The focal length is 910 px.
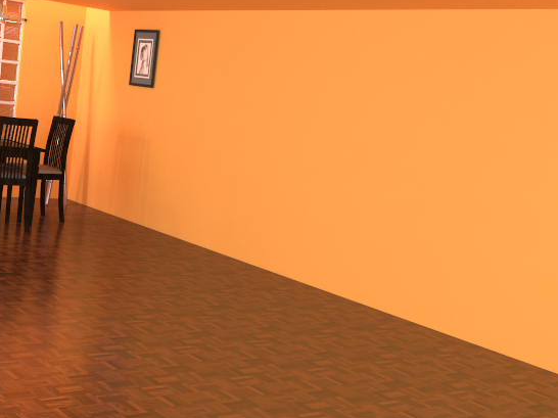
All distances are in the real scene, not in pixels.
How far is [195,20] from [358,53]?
174cm

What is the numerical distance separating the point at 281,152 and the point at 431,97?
49.8 inches

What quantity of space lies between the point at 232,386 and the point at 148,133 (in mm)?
4015

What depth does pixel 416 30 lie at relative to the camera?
5162 millimetres

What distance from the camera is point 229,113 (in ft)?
21.1

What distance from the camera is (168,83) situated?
7036 mm

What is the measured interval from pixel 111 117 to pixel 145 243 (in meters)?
1.67

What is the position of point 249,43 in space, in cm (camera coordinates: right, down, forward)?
(-20, -114, 628)

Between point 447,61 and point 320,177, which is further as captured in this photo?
point 320,177

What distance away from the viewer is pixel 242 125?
249 inches

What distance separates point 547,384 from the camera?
4231 millimetres

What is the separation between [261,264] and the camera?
614 centimetres

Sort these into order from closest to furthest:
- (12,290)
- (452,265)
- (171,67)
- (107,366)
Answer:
(107,366)
(12,290)
(452,265)
(171,67)

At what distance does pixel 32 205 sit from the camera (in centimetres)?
652

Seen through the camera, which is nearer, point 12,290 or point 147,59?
point 12,290

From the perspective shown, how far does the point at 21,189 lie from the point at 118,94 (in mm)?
1417

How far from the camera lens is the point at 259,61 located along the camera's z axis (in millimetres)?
6199

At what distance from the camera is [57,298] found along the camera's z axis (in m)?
4.52

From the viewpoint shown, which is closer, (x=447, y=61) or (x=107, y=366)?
(x=107, y=366)

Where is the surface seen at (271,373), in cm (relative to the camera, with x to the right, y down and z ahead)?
(-3, 69, 379)

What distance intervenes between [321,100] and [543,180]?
1.65 meters

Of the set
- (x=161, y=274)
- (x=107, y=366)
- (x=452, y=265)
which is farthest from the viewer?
(x=161, y=274)

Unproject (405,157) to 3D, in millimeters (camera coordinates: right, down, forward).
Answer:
(706, -287, 5202)
